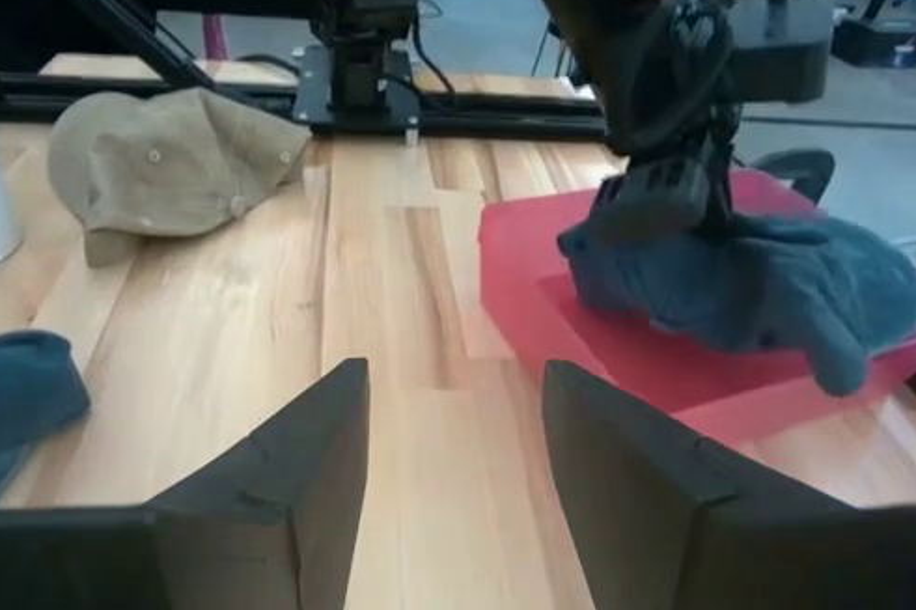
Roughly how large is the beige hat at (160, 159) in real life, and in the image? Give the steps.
True span ≈ 18.6 cm
Opposite edges: (58, 194), (283, 119)
Span in the image = √((283 - 58)² + (194 - 119)²) = 237 px
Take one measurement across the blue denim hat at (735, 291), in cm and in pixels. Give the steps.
True span ≈ 7.7 cm
Opposite edges: (715, 348), (762, 216)
Span in the image = √((762 - 715)² + (348 - 216)²) = 140 px
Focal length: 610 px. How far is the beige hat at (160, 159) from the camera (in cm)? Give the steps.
Distance = focal length · true span / span in the image = 610 · 18.6 / 237 = 47.9 cm
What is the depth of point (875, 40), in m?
3.415
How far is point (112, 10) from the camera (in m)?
0.526
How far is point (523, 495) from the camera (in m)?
0.312
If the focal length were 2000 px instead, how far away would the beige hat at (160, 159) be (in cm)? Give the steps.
Distance = focal length · true span / span in the image = 2000 · 18.6 / 237 = 157.0 cm
